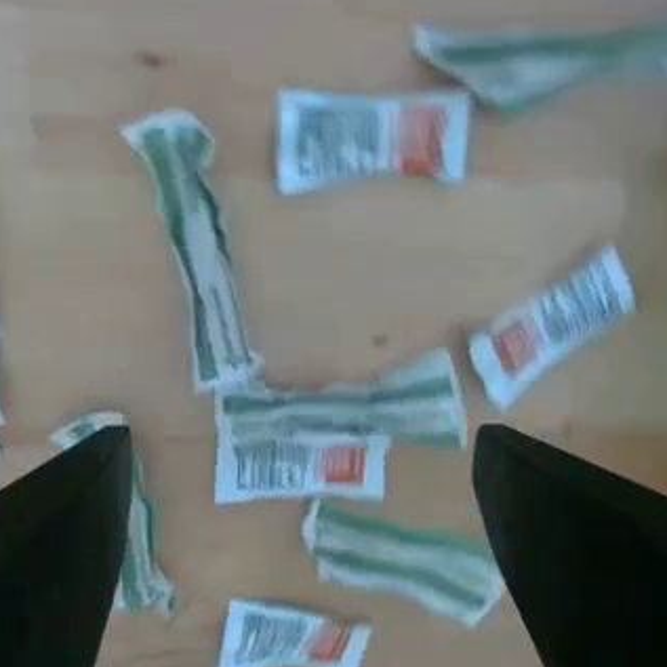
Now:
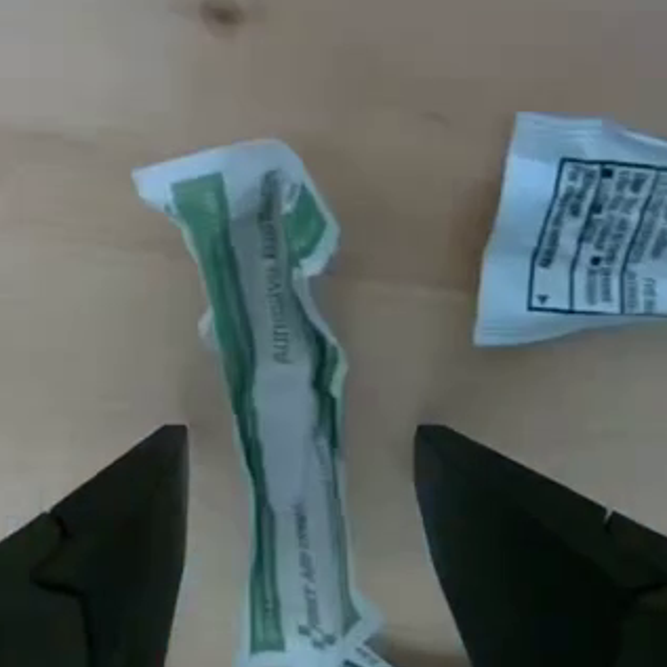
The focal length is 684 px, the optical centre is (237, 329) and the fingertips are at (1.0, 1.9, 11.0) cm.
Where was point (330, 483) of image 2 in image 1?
[226, 277]
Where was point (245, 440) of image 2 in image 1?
[182, 256]
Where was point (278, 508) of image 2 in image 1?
[204, 289]
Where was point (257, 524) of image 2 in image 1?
[194, 300]
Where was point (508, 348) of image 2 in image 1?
[295, 196]
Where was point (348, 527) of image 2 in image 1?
[240, 308]
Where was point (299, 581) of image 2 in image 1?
[221, 332]
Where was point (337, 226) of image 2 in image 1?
[215, 142]
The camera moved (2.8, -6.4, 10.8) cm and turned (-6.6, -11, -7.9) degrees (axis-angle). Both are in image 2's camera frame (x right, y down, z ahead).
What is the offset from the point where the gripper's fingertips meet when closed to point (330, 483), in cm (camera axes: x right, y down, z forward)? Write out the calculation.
In image 1: (226, 277)
Lens distortion: small
Without the rotation = (226, 277) rotated by (6.6, 11, 7.9) degrees = (372, 203)
Parallax in y = 203 - 483 = -280 px
Pixels from centre = 203 - 329 = -126 px
Depth = (focal length · move down - pixels from centre · move ahead) / parallax = (684 · (-6.4) - (-126) · 10.8) / (-280) = (-4377.6 - (-1360.8)) / (-280) = -3016.8 / (-280) = 10.8 cm
Right of the camera = (x - centre x) · depth / focal length = (330 - 237) · 10.8 / 684 = 1.5 cm
Down from the camera = (y - centre y) · depth / focal length = (483 - 329) · 10.8 / 684 = 2.4 cm
From the fingertips = (right, down, depth) - fingertips = (1.5, 2.4, 10.8) - (1.0, 1.9, 11.0) = (0.5, 0.5, -0.2) cm
Between the fingers? yes
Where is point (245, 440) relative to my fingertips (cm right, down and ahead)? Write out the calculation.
In image 1: (182, 256)
Lens distortion: small
Without the rotation = (182, 256) rotated by (6.6, 11, 7.9) degrees = (330, 177)
Parallax in y = 177 - 440 = -263 px
Pixels from centre = 177 - 329 = -152 px
Depth = (focal length · move down - pixels from centre · move ahead) / parallax = (684 · (-6.4) - (-152) · 10.8) / (-263) = (-4377.6 - (-1641.6)) / (-263) = -2736 / (-263) = 10.4 cm
Right of the camera = (x - centre x) · depth / focal length = (245 - 237) · 10.4 / 684 = 0.1 cm
Down from the camera = (y - centre y) · depth / focal length = (440 - 329) · 10.4 / 684 = 1.7 cm
From the fingertips = (right, down, depth) - fingertips = (0.1, 1.7, 10.4) - (1.0, 1.9, 11.0) = (-0.9, -0.2, -0.6) cm
Between the fingers? yes
